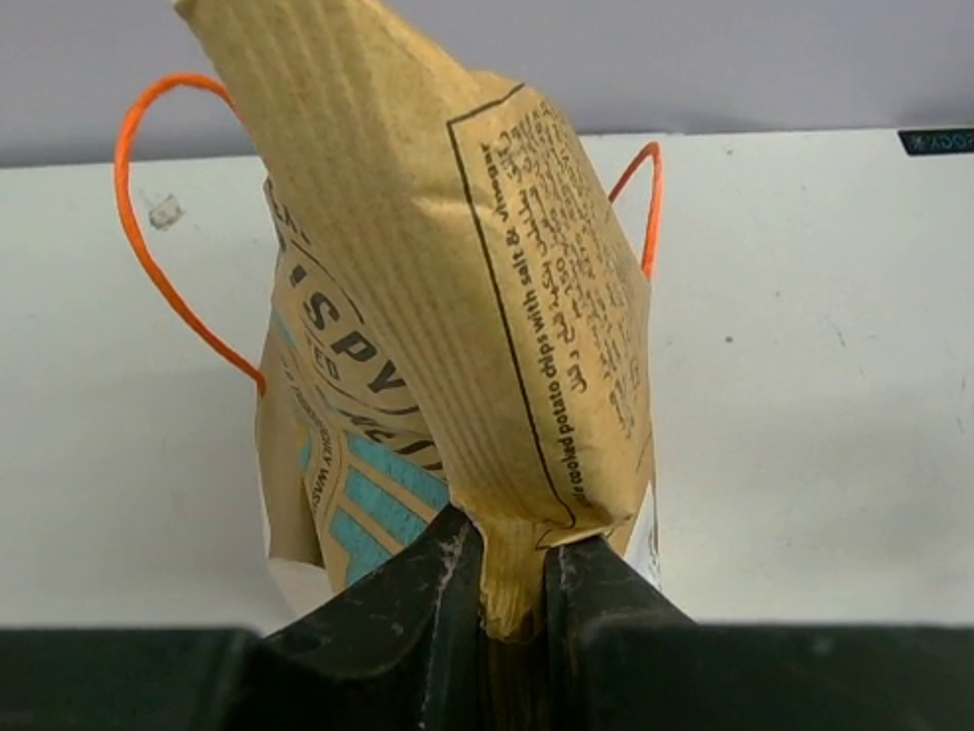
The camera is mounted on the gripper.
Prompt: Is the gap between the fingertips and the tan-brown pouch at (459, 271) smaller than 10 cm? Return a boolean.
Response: True

